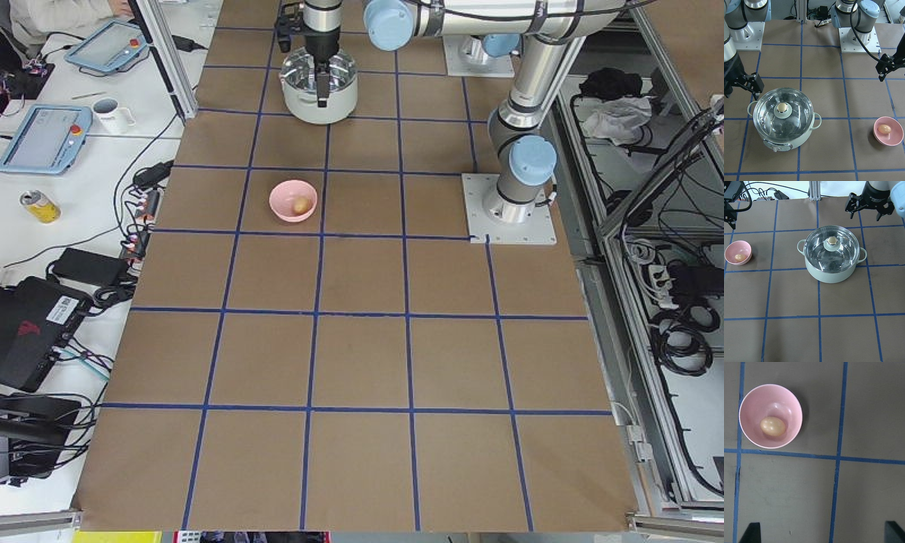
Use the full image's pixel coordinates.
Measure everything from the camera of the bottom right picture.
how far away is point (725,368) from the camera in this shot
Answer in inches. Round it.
18 in.
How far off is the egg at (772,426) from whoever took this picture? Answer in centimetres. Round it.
45 cm.
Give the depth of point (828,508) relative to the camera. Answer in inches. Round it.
20 in.
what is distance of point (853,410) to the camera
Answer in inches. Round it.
19 in.
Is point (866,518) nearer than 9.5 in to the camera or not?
No.
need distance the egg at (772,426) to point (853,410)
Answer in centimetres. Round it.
19 cm.
